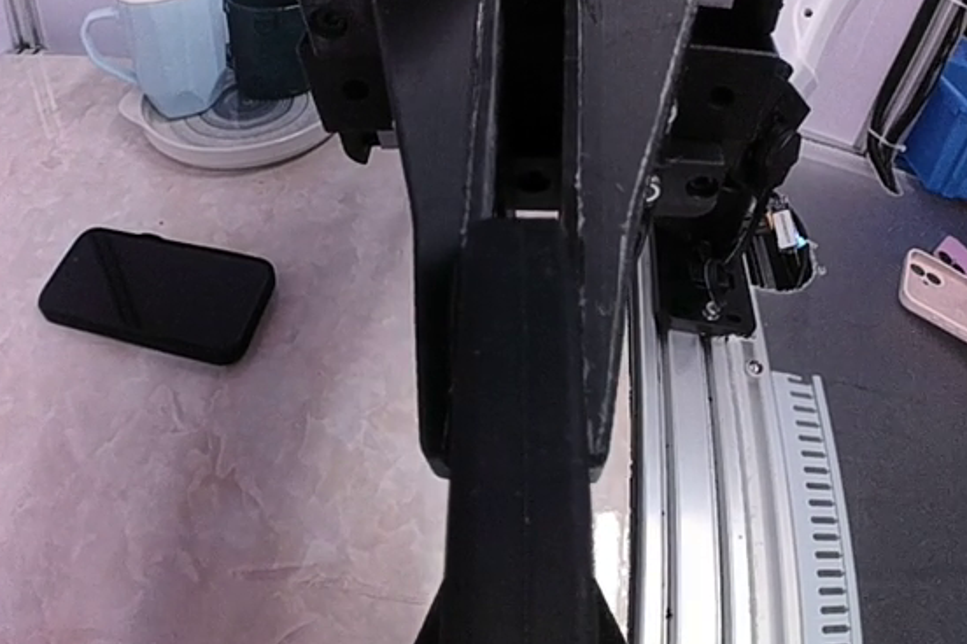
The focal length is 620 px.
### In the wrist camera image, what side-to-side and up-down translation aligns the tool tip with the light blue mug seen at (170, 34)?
left 24.5 cm and up 9.1 cm

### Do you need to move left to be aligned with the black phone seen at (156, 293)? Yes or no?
yes

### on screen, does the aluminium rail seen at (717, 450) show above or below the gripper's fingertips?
above

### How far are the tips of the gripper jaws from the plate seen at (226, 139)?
43.5 cm

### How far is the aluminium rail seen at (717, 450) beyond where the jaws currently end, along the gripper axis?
19.3 cm

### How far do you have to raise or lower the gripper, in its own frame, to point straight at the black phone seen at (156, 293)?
down 5.8 cm

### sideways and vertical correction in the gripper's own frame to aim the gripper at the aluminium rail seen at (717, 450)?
right 11.8 cm and down 13.7 cm

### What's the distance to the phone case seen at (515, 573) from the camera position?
4.4 cm

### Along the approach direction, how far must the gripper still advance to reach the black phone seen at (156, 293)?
23.5 cm

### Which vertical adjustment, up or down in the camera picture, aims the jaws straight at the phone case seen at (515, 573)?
up

